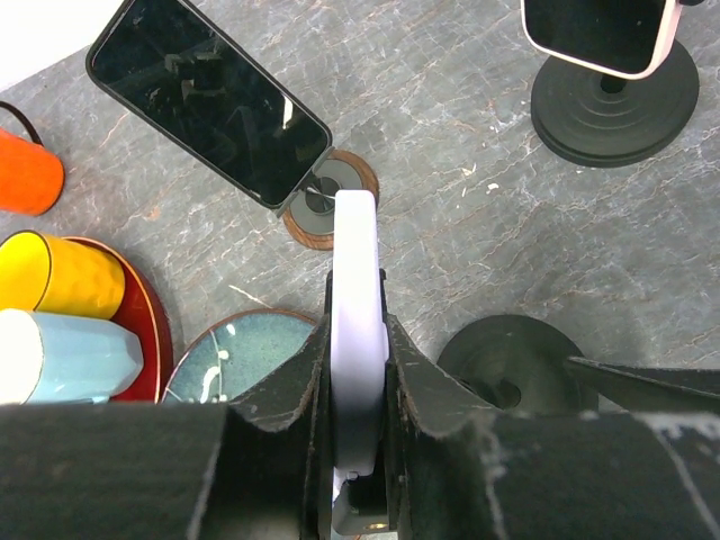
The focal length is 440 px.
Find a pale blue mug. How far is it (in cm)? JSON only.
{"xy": [59, 359], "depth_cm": 34.0}
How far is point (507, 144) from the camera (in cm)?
35.7
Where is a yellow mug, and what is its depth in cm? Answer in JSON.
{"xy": [51, 275], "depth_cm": 37.8}
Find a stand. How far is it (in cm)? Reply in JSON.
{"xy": [596, 118], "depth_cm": 32.1}
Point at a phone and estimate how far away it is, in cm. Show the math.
Position in the image: (161, 59)
Endpoints: (177, 143), (243, 52)
Size in pixels = sqrt((243 - 177)^2 + (143 - 52)^2) = 112 px
Actual size: about 7.3 cm
Depth = focal length * actual size / size in pixels = 440 * 7.3 / 112 = 28.7 cm
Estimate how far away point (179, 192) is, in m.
0.47
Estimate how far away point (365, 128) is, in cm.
40.4
